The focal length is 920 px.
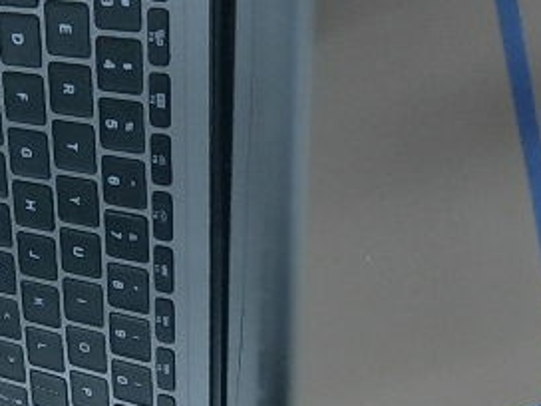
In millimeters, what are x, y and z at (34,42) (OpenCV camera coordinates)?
(-71, -48, 275)

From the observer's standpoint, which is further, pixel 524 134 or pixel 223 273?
pixel 524 134

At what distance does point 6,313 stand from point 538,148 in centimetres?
29.3

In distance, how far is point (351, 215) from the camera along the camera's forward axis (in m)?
0.506

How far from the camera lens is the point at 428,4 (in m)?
0.447

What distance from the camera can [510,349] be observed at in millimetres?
563

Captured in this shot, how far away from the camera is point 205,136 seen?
0.266 meters

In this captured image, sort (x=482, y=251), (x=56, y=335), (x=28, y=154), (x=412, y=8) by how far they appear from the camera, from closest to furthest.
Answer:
(x=28, y=154) → (x=56, y=335) → (x=412, y=8) → (x=482, y=251)

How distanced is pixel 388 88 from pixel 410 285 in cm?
12.4

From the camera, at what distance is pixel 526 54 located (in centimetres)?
46.4

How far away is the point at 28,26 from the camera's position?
0.899ft

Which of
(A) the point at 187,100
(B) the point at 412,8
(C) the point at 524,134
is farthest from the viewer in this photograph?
(C) the point at 524,134

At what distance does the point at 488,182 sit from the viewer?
0.500m

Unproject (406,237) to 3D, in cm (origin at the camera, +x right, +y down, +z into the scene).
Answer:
(7.4, 1.9, 51.5)

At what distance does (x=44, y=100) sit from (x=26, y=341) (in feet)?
0.309

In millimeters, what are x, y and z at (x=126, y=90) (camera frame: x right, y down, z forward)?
(-42, -33, 270)

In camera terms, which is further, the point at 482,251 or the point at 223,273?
the point at 482,251

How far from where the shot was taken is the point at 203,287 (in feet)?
0.941

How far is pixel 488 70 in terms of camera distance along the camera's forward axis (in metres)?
0.467

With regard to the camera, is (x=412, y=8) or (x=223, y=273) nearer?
(x=223, y=273)

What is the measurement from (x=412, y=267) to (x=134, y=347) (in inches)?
9.95

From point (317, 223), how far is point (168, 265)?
8.89 inches

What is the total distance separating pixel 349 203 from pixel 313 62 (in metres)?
0.084
